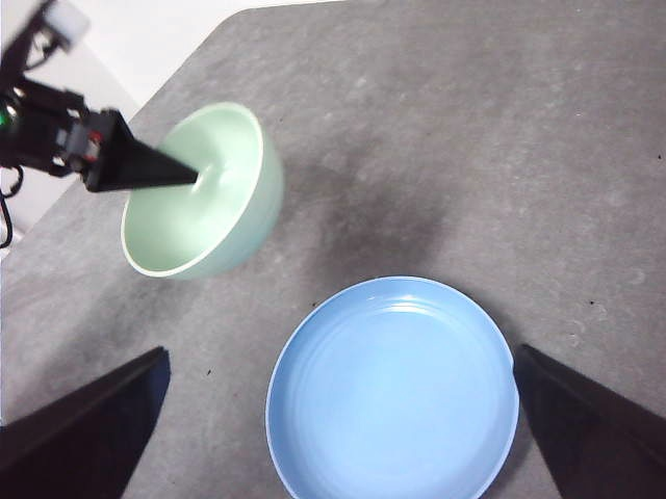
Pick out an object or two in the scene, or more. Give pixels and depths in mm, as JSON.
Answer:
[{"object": "blue plate", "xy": [394, 390], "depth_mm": 378}, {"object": "green bowl", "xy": [209, 191], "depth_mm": 407}]

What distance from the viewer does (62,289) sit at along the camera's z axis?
2.056ft

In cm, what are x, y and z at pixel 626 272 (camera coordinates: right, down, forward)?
(22.4, 2.0, 37.0)

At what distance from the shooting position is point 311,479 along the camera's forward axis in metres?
0.354

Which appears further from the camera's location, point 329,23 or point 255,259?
point 329,23

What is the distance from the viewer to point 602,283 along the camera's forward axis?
14.67 inches

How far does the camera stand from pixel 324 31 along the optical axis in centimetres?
77.4

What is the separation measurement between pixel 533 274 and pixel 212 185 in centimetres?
28.4

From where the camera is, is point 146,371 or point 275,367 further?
point 275,367

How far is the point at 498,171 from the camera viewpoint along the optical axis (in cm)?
47.4

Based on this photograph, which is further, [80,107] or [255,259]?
[255,259]

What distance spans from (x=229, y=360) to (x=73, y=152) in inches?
9.19

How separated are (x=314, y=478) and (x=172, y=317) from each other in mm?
256

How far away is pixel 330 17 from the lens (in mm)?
796

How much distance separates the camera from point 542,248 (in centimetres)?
40.8

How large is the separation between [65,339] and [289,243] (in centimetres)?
30.1

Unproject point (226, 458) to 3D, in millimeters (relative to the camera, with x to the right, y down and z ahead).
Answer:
(-98, 181, 403)

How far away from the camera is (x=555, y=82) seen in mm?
515
